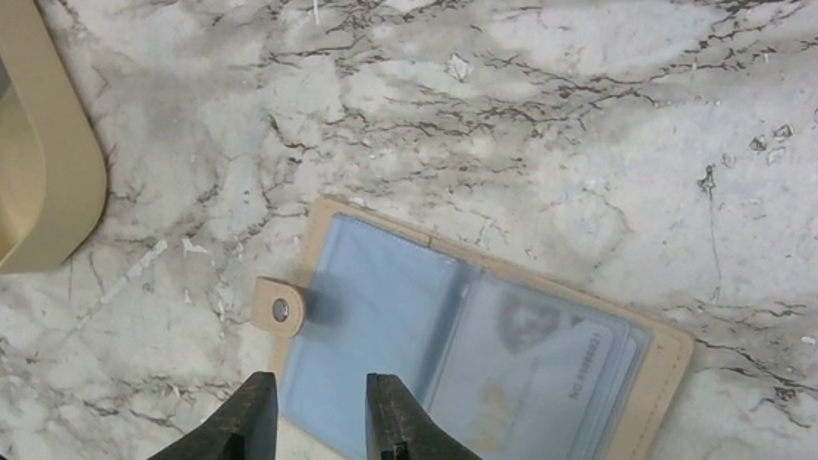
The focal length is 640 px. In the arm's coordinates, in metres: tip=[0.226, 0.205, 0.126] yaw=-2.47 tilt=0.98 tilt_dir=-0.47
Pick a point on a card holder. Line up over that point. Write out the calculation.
Card holder: at (540, 368)
Where the gripper would land: (487, 347)
Offset right in the picture ≈ 0.021 m
Offset up in the picture ≈ -0.008 m
Picture right, in the arm's axes = (cos(yaw), sin(yaw)) = (cos(-2.47), sin(-2.47)) = (-0.783, -0.622)
Picture up, in the arm's axes = (-sin(yaw), cos(yaw)) = (0.622, -0.783)
Move = offset right × picture right + offset up × picture up = 0.021 × (-0.783, -0.622) + (-0.008) × (0.622, -0.783) = (-0.021, -0.007) m
New position = tip + move = (0.226, 0.205) + (-0.021, -0.007) = (0.205, 0.198) m
Length of the move = √((-0.021)² + (-0.007)²) = 0.022 m
Lined up to begin with (within 0.02 m)? 0.022 ≥ 0.02, so no
